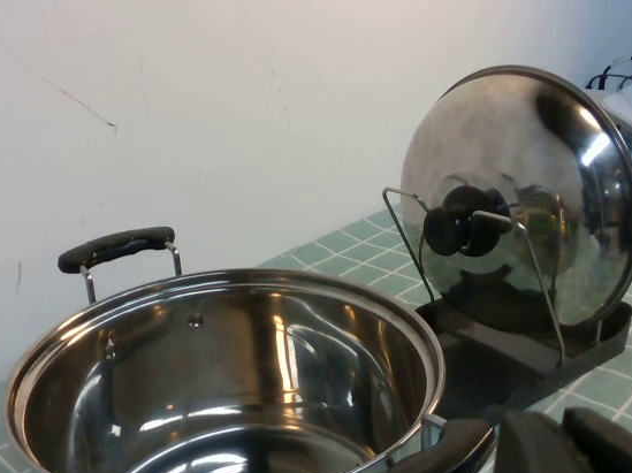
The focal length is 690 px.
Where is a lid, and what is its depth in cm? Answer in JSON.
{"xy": [515, 144], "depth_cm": 51.7}
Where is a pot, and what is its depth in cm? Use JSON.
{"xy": [223, 409], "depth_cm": 49.5}
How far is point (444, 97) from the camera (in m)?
0.574
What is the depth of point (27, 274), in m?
0.617
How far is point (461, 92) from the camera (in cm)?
55.9
